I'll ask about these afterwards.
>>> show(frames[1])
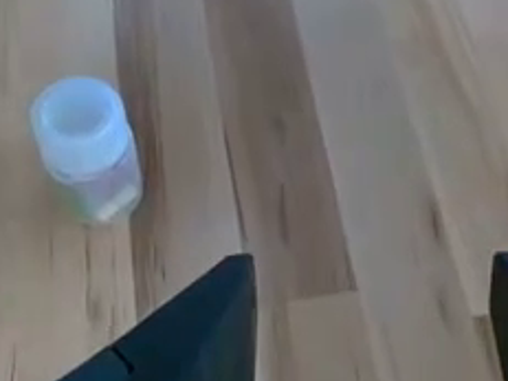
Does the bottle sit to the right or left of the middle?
left

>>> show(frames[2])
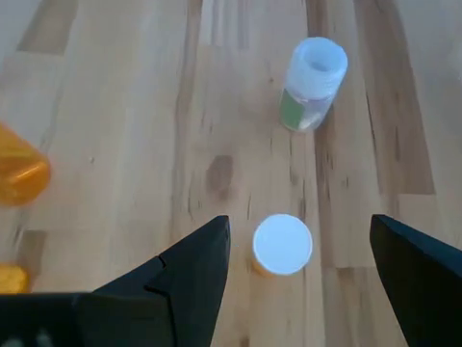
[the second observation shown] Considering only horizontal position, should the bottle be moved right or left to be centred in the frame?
left

